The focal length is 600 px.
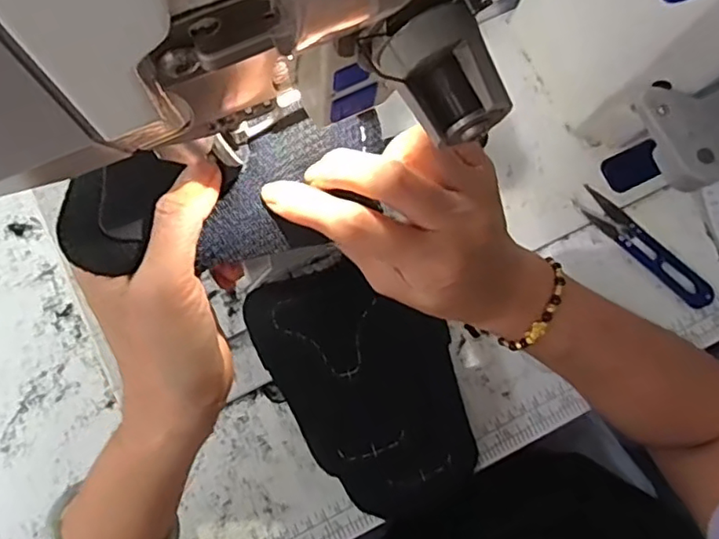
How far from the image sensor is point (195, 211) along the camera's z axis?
0.785ft

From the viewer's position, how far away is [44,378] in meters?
0.416

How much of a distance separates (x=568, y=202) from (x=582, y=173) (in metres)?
0.026

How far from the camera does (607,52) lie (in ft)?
1.355

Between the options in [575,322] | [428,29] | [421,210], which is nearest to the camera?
[428,29]

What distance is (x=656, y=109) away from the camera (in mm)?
365

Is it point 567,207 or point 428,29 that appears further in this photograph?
point 567,207

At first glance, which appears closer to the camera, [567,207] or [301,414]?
[301,414]

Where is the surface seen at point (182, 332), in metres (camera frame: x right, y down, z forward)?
(-0.069, 0.025, 0.234)

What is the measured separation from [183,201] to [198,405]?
8.5cm

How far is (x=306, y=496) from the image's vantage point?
0.394 metres

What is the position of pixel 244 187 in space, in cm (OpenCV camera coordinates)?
(-4.9, -3.5, 25.6)

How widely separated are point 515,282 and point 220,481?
0.787ft

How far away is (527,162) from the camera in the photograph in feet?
1.485

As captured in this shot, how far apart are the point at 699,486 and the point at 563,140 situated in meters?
0.253

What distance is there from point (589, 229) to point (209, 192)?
0.306 m

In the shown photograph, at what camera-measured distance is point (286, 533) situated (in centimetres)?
38.7

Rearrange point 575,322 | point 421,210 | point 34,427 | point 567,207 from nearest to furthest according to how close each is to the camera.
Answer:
point 421,210 → point 575,322 → point 34,427 → point 567,207

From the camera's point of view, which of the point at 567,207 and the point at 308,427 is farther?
the point at 567,207

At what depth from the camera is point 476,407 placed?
16.20 inches

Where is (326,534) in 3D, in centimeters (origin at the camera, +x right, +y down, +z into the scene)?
(-2.1, 17.2, 38.7)

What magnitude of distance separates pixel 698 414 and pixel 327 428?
21.3 cm

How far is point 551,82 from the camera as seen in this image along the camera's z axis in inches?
18.00
